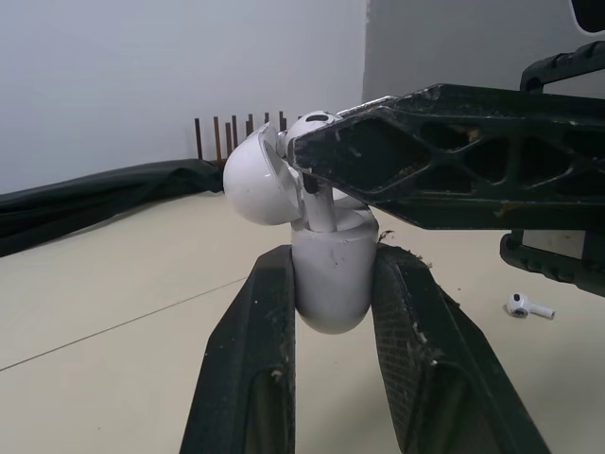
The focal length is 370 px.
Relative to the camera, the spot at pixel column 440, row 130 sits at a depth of 6.6 centimeters.
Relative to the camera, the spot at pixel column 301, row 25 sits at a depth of 73.9 centimeters.
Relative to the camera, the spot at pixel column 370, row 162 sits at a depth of 6.8 centimeters.
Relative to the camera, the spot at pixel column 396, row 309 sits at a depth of 7.0 centimeters.
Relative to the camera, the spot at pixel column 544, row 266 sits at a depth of 10.0 centimeters.
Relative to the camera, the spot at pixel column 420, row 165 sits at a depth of 6.8 centimeters.
